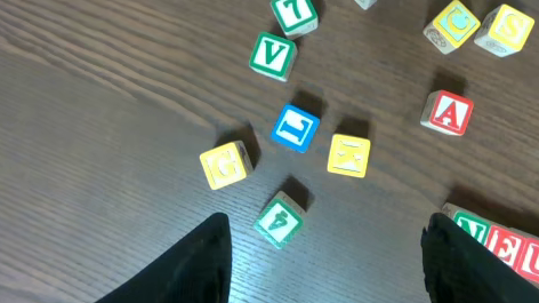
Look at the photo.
<question>In terms of width, is the yellow-topped cube seen at column 506, row 29 larger than 6 centimetres?</question>
<answer>Nope</answer>
<question>Is the red-lettered wooden cube seen at column 448, row 109 located up or down from the yellow-topped cube seen at column 506, row 29, as seen in the picture?</question>
<answer>down</answer>
<question>Which horizontal direction in the frame leads the yellow cube seen at column 346, row 161 to the red-lettered wooden cube seen at column 448, row 109?</question>
<answer>right</answer>
<question>From what you can see, is the red-lettered wooden cube seen at column 448, row 109 too wide to fit between fingers opened to 2 centimetres?</question>
<answer>Yep</answer>
<question>To end up at the yellow-topped cube seen at column 506, row 29, should the yellow cube seen at column 346, row 161 be nudged left or right?</question>
<answer>right</answer>
<question>The yellow cube seen at column 346, row 161 won't move. To reach it, does the red-lettered wooden cube seen at column 448, row 109 go up or down in the image?</question>
<answer>down</answer>
